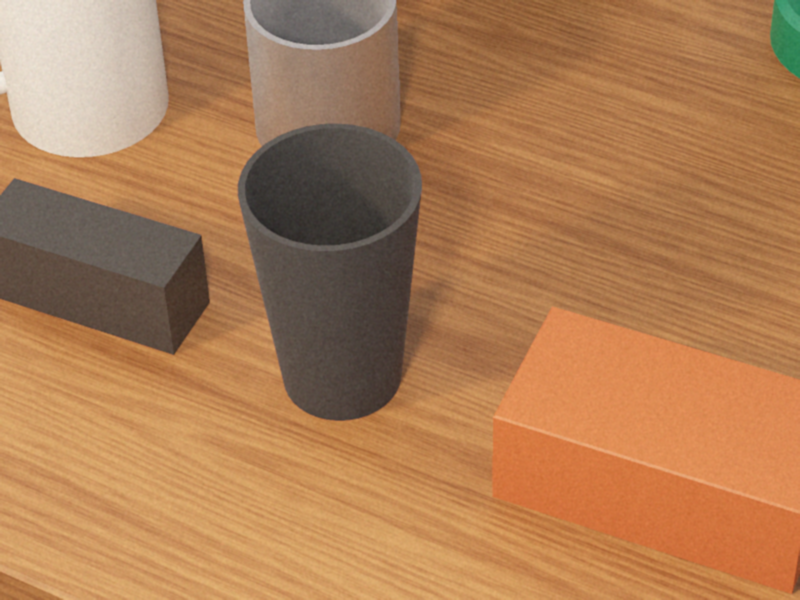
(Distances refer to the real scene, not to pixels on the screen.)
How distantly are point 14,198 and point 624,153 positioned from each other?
289mm

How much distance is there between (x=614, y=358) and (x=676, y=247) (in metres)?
0.13

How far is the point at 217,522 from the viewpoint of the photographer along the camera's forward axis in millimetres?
921

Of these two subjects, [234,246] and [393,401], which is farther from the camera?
[234,246]

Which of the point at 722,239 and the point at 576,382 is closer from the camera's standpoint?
the point at 576,382

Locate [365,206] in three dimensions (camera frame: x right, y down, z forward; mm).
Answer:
(-14, -39, 938)

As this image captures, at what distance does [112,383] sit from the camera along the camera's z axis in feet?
3.20

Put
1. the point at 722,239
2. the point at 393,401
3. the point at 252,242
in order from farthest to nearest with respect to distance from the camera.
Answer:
the point at 722,239 → the point at 393,401 → the point at 252,242

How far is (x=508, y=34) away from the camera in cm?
113.1

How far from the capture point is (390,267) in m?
0.89

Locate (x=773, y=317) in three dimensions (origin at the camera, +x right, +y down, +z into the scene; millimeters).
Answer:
(165, 8, 992)

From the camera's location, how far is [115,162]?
42.23 inches

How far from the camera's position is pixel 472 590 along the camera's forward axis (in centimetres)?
89.4

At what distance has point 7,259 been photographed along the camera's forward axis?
0.99m

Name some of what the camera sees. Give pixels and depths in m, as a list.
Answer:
- cup (334, 287): 0.885 m

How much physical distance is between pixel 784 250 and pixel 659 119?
0.10 metres

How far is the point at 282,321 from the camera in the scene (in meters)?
0.92

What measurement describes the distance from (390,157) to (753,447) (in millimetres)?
187
